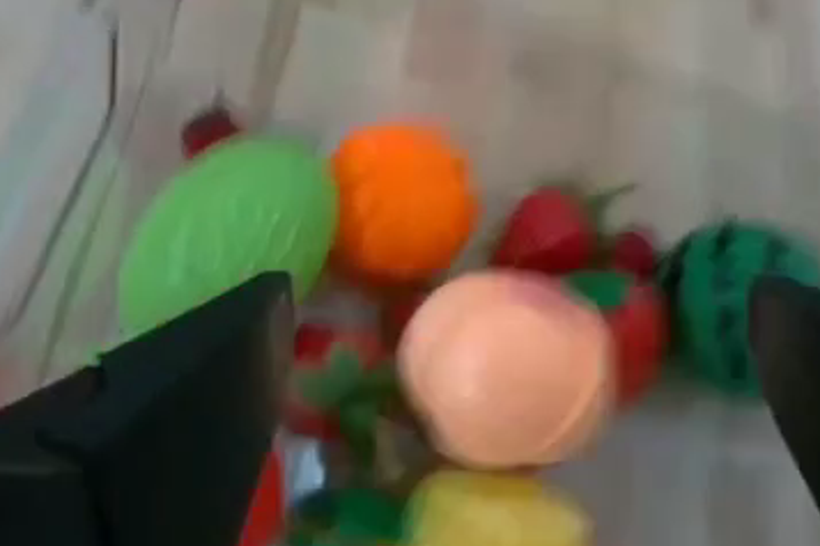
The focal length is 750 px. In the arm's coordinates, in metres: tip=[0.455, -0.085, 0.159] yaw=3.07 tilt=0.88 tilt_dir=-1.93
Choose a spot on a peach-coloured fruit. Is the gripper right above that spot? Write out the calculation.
Peach-coloured fruit: pixel (504, 368)
Spot straight below the gripper: (355, 428)
Offset right in the image ~ 0.026 m
Offset up in the image ~ 0.009 m
Image right, in the arm's axes = (cos(yaw), sin(yaw)) = (cos(3.07), sin(3.07)) = (-0.997, 0.072)
Image up, in the arm's axes = (-sin(yaw), cos(yaw)) = (-0.072, -0.997)
Move = offset right * image right + offset up * image up = 0.026 * (-0.997, 0.072) + 0.009 * (-0.072, -0.997) = (-0.027, -0.007) m
Goal = tip + move = (0.455, -0.085) + (-0.027, -0.007) = (0.428, -0.092) m
Length of the move = sqrt((-0.027)**2 + (-0.007)**2) = 0.028 m
Lined up (within 0.02 m)? 0.028 >= 0.02, so no
